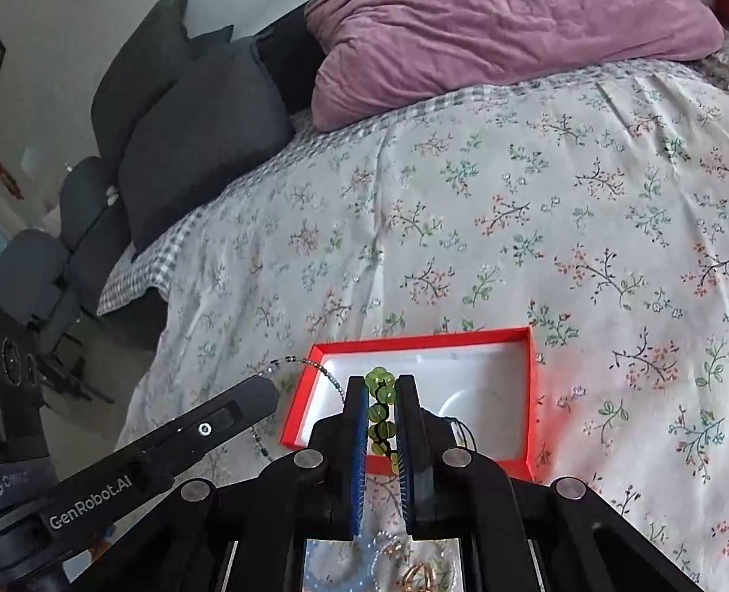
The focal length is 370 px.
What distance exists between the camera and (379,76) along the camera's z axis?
1.879 feet

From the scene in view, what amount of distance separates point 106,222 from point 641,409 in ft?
5.240

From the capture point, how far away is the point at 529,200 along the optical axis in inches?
13.69

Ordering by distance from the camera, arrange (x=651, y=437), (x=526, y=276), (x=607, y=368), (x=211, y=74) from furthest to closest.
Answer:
(x=211, y=74) > (x=526, y=276) > (x=607, y=368) > (x=651, y=437)

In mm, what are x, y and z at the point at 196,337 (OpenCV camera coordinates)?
(-273, 66, 553)

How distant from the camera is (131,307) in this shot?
0.957 m

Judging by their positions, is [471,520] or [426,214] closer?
[471,520]

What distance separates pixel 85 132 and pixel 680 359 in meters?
2.054

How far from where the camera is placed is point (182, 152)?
808mm

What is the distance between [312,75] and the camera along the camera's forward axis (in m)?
0.871

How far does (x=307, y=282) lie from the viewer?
0.453 m

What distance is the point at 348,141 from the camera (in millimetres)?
585

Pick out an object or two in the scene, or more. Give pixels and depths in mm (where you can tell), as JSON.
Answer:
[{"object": "necklace", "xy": [308, 364]}, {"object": "pale blue bracelet", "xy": [330, 588]}, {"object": "red box", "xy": [424, 344], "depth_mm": 270}, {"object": "green bead bracelet", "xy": [381, 401]}]

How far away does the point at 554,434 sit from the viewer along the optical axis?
0.719 feet

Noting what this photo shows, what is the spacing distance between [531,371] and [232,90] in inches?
34.76

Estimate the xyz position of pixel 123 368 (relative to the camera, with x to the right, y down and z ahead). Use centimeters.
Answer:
(-118.1, 35.2, 150.6)

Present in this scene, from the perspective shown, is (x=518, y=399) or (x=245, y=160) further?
(x=245, y=160)

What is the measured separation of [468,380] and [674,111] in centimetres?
39.7
